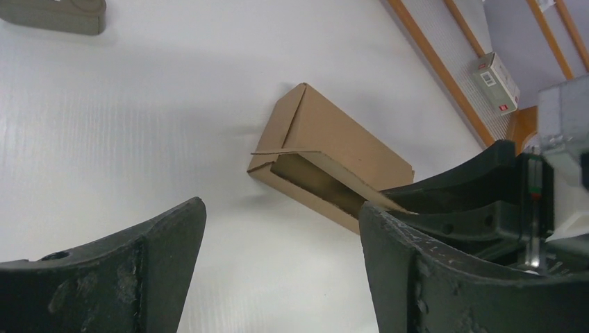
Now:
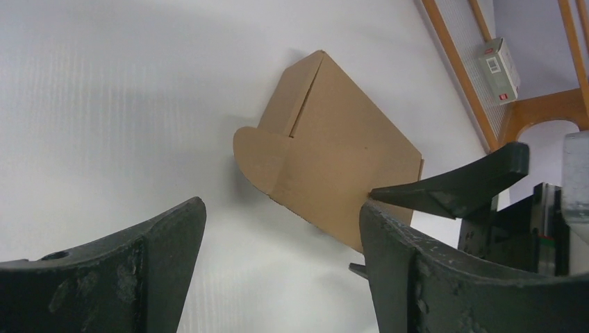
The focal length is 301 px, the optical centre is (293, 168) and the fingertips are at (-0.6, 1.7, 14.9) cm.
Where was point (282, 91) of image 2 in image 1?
[274, 118]
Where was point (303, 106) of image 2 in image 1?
[291, 128]
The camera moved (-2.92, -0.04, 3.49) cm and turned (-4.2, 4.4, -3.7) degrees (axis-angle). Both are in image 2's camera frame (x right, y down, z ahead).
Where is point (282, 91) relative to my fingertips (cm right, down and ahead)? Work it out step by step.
Same point in image 1: (274, 118)
Lens distortion: small
With the camera's turn undone = (274, 118) rotated by (4.2, -4.4, 3.7) degrees = (254, 93)
Shift in x = 254 - 282 = -28 px
Pixels from centre = 254 - 293 = -39 px
Depth = (focal length * move right - pixels from centre * move ahead) / shift = (301 * (-2.92) - (-39) * 3.49) / (-28) = (-878.92 - (-136.11)) / (-28) = -742.81 / (-28) = 26.5 cm
Right of the camera = (x - centre x) * depth / focal length = (282 - 293) * 26.5 / 301 = -1.0 cm
Down from the camera = (y - centre y) * depth / focal length = (91 - 168) * 26.5 / 301 = -6.8 cm
From the fingertips = (right, down, depth) - fingertips = (-1.0, -6.8, 26.5) - (-0.6, 1.7, 14.9) = (-0.4, -8.5, 11.6) cm
Between the fingers? no
